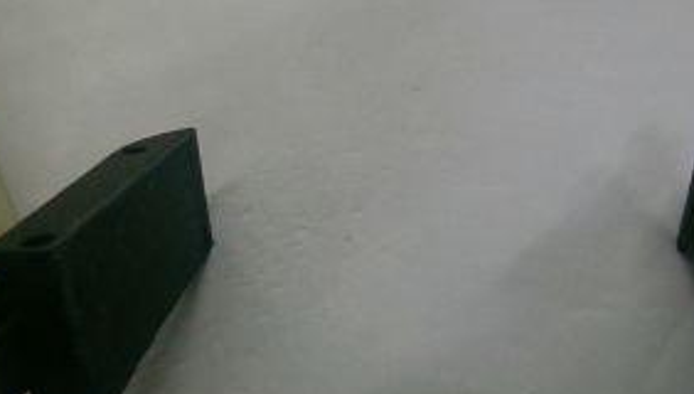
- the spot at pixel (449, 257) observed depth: 9.6 cm
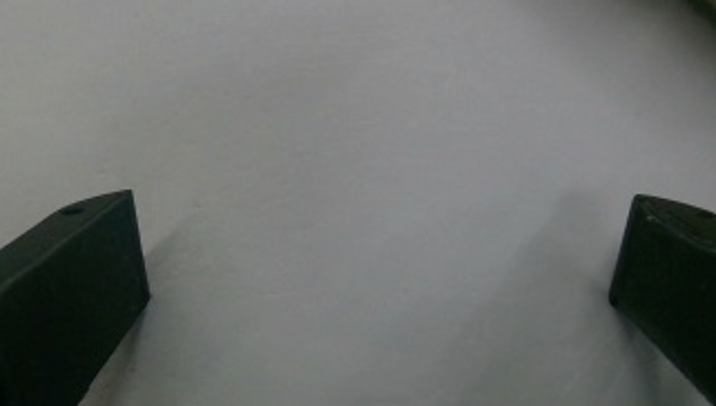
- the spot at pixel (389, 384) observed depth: 8.9 cm
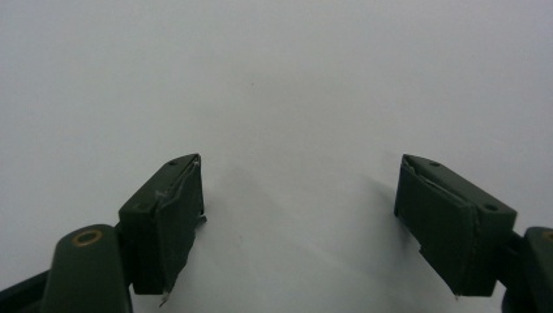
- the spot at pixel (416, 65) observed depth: 15.1 cm
